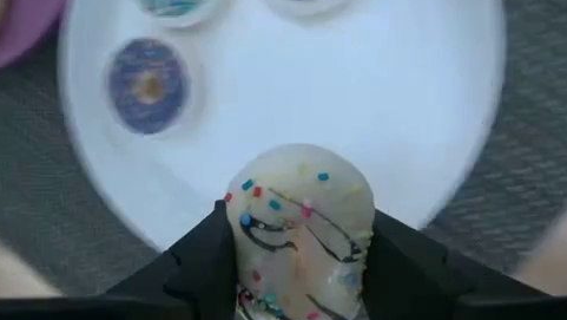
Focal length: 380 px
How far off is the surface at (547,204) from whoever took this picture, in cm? 17.1 centimetres.
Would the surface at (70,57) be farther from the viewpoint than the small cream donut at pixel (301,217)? Yes.
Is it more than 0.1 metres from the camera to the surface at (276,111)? Yes.
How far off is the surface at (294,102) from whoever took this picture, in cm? 18.4 centimetres.
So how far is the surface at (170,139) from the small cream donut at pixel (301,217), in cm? 13.2 centimetres.
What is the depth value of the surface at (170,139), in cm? 20.0 centimetres.
